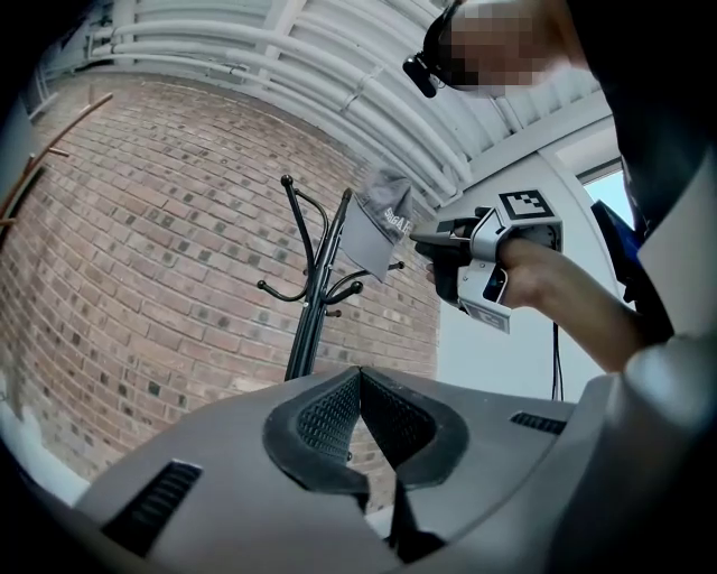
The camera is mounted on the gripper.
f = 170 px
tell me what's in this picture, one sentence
A fisheye view past a gripper's jaws shows a grey cap on a black coat rack by a brick wall, with a person reaching toward it wearing a silver and black device on their hand.

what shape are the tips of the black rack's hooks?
The tips are round, like little balls.

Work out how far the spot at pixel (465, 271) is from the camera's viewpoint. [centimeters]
16.4

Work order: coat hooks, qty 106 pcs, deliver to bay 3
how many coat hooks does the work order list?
106 pcs

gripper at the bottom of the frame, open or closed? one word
Closed

